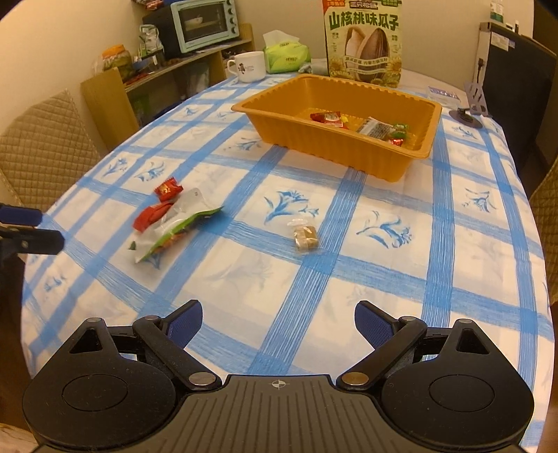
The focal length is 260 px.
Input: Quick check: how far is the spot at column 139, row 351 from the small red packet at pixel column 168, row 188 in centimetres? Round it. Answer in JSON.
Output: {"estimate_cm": 27}
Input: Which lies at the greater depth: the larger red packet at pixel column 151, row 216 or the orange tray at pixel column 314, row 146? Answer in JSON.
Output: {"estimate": "orange tray"}
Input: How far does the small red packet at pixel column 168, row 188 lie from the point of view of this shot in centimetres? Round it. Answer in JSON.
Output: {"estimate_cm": 31}
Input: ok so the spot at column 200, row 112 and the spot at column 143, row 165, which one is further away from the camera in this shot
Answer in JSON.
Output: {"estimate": "spot at column 200, row 112"}
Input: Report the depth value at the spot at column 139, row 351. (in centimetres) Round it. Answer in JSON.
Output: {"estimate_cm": 8}
